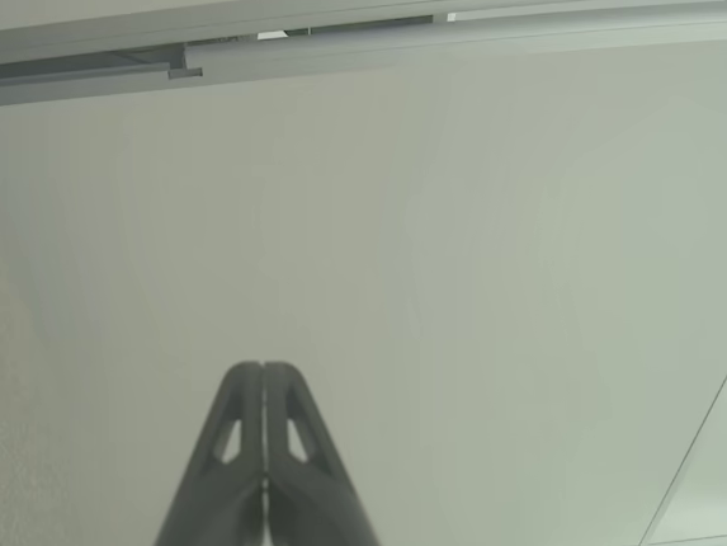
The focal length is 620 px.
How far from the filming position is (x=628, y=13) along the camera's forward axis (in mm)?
693

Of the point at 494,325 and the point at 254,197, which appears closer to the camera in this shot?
the point at 254,197

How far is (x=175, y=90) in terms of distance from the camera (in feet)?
2.08

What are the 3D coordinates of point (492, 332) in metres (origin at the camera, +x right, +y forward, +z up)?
(0.178, 0.897, -0.083)

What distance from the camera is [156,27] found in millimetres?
595

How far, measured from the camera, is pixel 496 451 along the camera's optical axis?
40.86 inches

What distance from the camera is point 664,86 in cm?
74.8

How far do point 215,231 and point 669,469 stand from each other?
3.019 ft

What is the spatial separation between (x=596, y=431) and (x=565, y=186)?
46.9 cm

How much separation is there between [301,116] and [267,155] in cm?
5.6

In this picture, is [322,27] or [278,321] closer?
[322,27]

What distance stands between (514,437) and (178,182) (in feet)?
2.21

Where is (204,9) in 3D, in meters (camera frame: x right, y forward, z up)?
(-0.149, 0.595, 0.248)

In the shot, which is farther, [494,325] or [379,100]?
[494,325]

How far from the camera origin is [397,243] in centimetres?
79.0

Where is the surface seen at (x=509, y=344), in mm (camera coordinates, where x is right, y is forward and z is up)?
(205, 916, -103)

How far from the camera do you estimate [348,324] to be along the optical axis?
0.84 m

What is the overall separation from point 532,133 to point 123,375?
1.951 feet

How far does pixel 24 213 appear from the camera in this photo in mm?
665

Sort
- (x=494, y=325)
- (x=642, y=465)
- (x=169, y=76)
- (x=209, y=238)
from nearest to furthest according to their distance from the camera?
(x=169, y=76), (x=209, y=238), (x=494, y=325), (x=642, y=465)

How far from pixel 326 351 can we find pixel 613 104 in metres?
0.45

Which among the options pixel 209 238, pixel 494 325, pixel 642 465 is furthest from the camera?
pixel 642 465

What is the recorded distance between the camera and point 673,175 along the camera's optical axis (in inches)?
32.11
